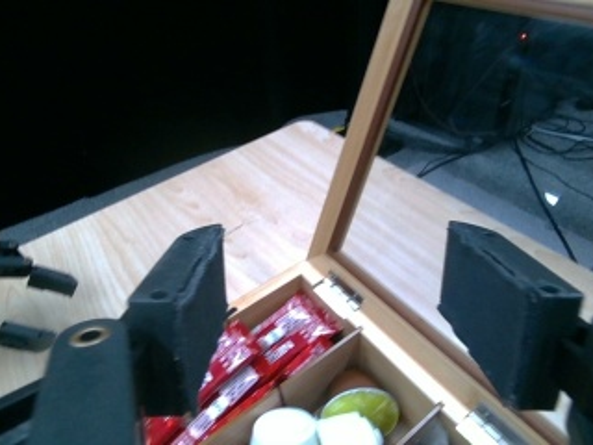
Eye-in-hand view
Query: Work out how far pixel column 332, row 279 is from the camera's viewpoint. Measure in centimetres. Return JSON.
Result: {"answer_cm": 31.1}
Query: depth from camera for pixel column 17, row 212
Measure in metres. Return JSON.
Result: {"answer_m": 1.230}
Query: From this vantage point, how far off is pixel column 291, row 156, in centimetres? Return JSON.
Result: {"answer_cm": 58.8}
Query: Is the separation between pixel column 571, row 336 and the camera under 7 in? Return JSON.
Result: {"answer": true}
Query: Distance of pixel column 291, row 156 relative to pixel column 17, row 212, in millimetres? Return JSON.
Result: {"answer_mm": 1062}
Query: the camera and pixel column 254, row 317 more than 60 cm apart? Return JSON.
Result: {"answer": false}
